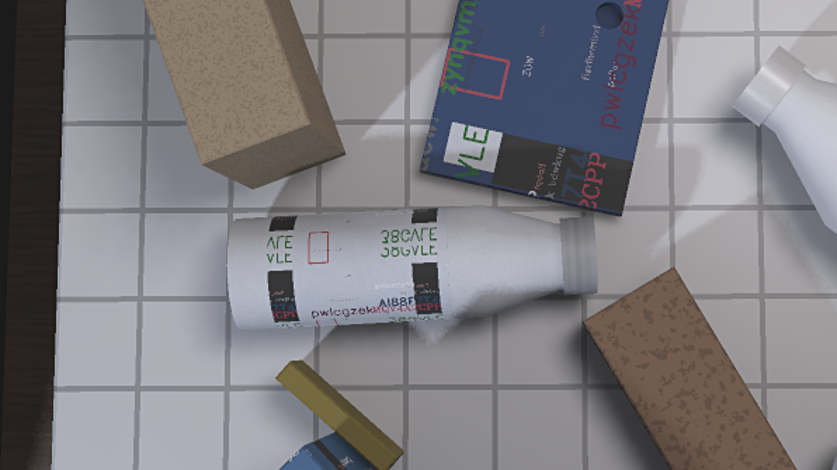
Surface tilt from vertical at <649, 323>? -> 90°
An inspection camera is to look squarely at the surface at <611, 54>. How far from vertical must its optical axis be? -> 0°
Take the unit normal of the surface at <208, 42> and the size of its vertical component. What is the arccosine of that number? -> 0°
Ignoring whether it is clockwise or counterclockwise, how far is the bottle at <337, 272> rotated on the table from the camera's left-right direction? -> 3°
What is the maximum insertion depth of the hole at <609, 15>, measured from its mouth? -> 0.6 centimetres
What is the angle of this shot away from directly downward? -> 6°
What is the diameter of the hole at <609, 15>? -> 1.1 centimetres
